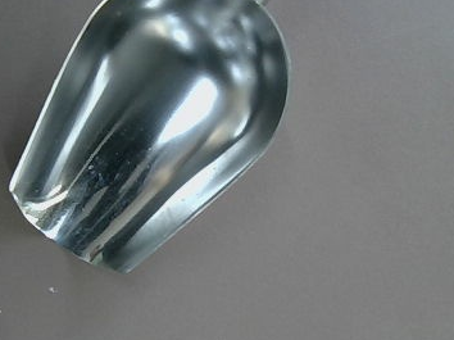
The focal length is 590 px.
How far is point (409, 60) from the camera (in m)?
0.316
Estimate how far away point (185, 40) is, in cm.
26.7
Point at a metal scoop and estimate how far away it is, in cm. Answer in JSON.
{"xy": [150, 161], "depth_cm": 27.6}
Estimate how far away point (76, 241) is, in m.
0.288
